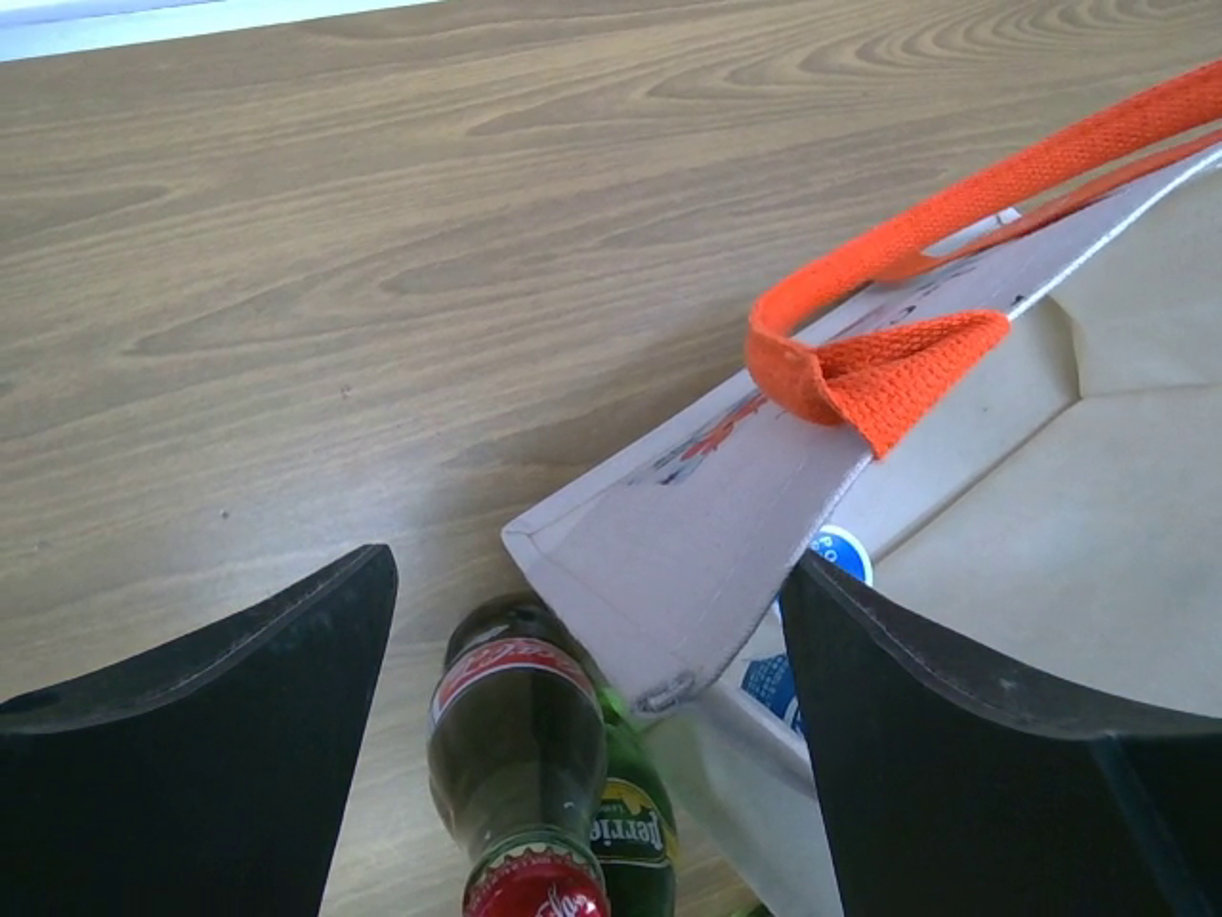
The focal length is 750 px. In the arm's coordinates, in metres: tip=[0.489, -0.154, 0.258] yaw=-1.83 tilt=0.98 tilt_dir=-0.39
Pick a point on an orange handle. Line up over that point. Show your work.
Orange handle: pixel (875, 383)
Where the gripper would land: (518, 547)
Error right in the picture ≈ 0.051 m
Error up in the picture ≈ 0.033 m
Picture right, in the arm's axes = (cos(yaw), sin(yaw)) = (cos(-1.83), sin(-1.83)) = (-0.256, -0.967)
Picture up, in the arm's axes = (-sin(yaw), cos(yaw)) = (0.967, -0.256)
Move = error right * picture right + error up * picture up = 0.051 * (-0.256, -0.967) + 0.033 * (0.967, -0.256) = (0.019, -0.058) m
Target = tip + move = (0.489, -0.154) + (0.019, -0.058) = (0.508, -0.212) m
Length of the move = sqrt(0.019^2 + (-0.058)^2) = 0.061 m
Already lined up (within 0.02 m)? 0.061 >= 0.02, so no
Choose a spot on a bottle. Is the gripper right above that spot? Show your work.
Bottle: pixel (516, 744)
Where the gripper would land: (518, 547)
Error right in the picture ≈ -0.010 m
Error up in the picture ≈ -0.050 m
Picture right, in the arm's axes = (cos(yaw), sin(yaw)) = (cos(-1.83), sin(-1.83)) = (-0.256, -0.967)
Picture up, in the arm's axes = (-sin(yaw), cos(yaw)) = (0.967, -0.256)
Move = error right * picture right + error up * picture up = -0.010 * (-0.256, -0.967) + (-0.050) * (0.967, -0.256) = (-0.046, 0.022) m
Target = tip + move = (0.489, -0.154) + (-0.046, 0.022) = (0.443, -0.132) m
Length of the move = sqrt((-0.046)^2 + 0.022^2) = 0.051 m
Lined up (within 0.02 m)? 0.051 >= 0.02, so no
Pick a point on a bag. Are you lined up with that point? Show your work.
Bag: pixel (1003, 411)
Where the gripper would land: (518, 547)
Error right in the picture ≈ 0.274 m
Error up in the picture ≈ 0.075 m
Picture right, in the arm's axes = (cos(yaw), sin(yaw)) = (cos(-1.83), sin(-1.83)) = (-0.256, -0.967)
Picture up, in the arm's axes = (-sin(yaw), cos(yaw)) = (0.967, -0.256)
Move = error right * picture right + error up * picture up = 0.274 * (-0.256, -0.967) + 0.075 * (0.967, -0.256) = (0.002, -0.284) m
Target = tip + move = (0.489, -0.154) + (0.002, -0.284) = (0.491, -0.438) m
Length of the move = sqrt(0.002^2 + (-0.284)^2) = 0.284 m
Lined up (within 0.02 m)? 0.284 >= 0.02, so no
